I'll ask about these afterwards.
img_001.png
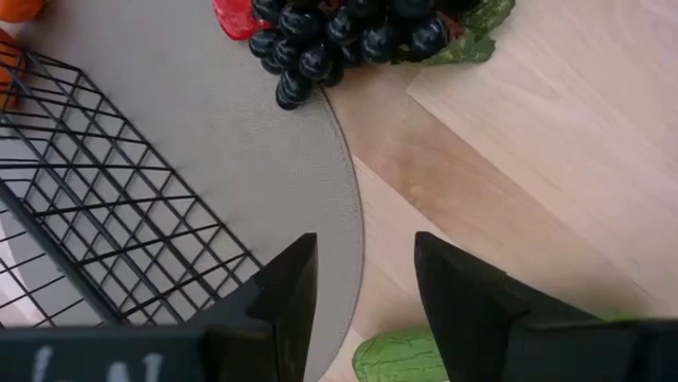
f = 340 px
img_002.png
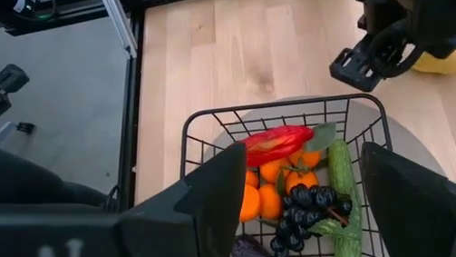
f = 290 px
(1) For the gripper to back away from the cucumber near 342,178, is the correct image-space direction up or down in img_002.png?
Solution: up
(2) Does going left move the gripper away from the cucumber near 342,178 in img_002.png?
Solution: yes
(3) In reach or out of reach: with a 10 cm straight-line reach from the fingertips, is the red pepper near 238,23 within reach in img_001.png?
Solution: no
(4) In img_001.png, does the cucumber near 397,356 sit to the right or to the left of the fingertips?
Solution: right
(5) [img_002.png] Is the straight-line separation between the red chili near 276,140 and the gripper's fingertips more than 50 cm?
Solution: no
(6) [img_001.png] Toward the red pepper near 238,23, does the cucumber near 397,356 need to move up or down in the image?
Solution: up
